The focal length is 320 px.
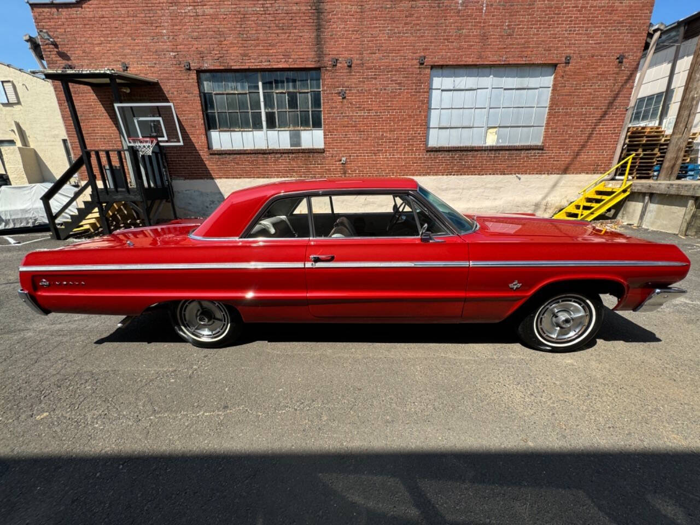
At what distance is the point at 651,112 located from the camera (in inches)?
545

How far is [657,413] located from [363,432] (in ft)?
6.58

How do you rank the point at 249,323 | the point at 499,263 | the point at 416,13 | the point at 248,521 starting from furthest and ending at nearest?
the point at 416,13
the point at 249,323
the point at 499,263
the point at 248,521

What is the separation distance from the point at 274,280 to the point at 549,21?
371 inches

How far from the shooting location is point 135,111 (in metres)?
8.30

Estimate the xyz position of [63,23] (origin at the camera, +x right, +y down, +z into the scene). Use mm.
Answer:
(-6934, -5784, 7707)

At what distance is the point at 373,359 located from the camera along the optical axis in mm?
2820

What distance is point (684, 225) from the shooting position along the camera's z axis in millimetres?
6672

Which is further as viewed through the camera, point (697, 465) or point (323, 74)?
point (323, 74)

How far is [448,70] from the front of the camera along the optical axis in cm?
806

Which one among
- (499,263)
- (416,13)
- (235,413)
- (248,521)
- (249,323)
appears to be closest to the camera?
(248,521)

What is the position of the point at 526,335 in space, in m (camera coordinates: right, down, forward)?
(1.61, 0.66, 2.90)

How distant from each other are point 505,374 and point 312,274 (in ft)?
5.85

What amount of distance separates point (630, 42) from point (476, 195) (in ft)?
16.1

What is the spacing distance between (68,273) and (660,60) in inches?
789

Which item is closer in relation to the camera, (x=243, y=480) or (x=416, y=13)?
(x=243, y=480)

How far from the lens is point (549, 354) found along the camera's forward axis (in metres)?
2.88

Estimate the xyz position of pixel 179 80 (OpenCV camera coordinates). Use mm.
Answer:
(-4291, -4594, 8031)

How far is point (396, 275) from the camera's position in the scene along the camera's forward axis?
8.76 feet

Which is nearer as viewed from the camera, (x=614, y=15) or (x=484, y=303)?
(x=484, y=303)

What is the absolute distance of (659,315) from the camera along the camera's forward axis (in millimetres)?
3584

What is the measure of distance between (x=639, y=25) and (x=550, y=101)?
2431 mm

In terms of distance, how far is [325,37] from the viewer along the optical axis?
7754 mm
